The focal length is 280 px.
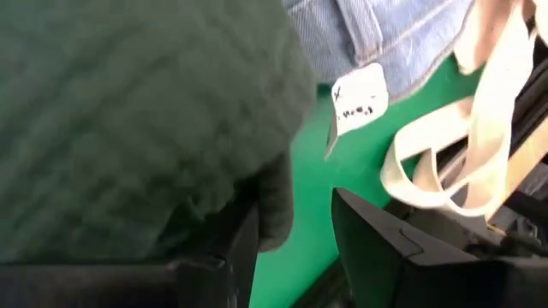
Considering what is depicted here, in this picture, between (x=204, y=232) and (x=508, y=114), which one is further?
(x=508, y=114)

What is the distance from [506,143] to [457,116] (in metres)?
0.043

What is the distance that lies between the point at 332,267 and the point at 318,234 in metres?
0.039

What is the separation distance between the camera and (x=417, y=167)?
0.241 metres

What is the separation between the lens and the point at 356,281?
0.090 metres

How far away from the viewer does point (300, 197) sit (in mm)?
195

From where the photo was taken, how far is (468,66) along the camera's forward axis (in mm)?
225

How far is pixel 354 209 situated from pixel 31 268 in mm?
78

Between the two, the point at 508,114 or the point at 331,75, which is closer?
the point at 331,75

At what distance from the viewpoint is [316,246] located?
0.717 feet

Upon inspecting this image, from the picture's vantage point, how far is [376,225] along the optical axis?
76mm

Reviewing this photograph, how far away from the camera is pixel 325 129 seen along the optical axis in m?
0.185

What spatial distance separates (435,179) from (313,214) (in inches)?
4.21

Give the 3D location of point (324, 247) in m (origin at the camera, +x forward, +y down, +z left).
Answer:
(0.223, 0.075, -0.039)

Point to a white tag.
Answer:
[360, 97]

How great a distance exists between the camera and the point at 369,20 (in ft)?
0.418

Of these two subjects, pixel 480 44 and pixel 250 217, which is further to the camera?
pixel 480 44

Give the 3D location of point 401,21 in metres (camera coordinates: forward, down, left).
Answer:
(0.132, -0.064, -0.060)
